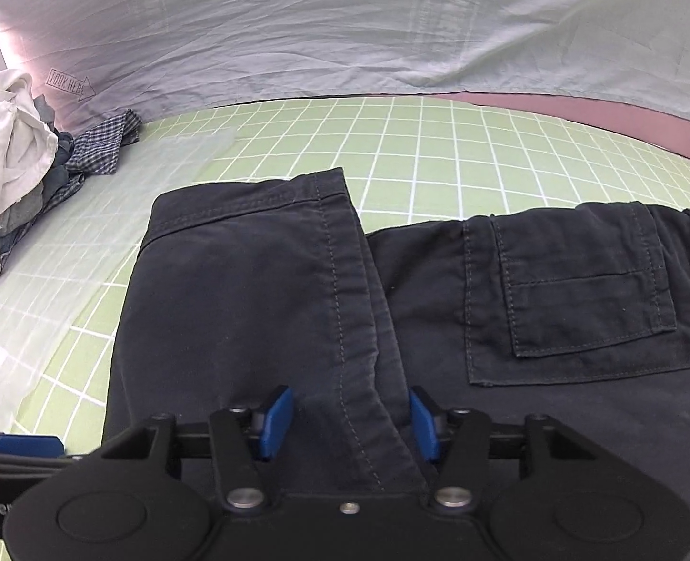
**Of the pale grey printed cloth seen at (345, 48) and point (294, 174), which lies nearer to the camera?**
point (294, 174)

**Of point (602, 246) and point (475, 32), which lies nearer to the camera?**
point (602, 246)

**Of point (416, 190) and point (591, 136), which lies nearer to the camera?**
point (416, 190)

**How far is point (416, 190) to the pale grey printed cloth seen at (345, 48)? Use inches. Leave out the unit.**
11.4

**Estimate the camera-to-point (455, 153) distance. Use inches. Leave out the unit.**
13.0

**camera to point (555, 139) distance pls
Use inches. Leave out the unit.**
13.6

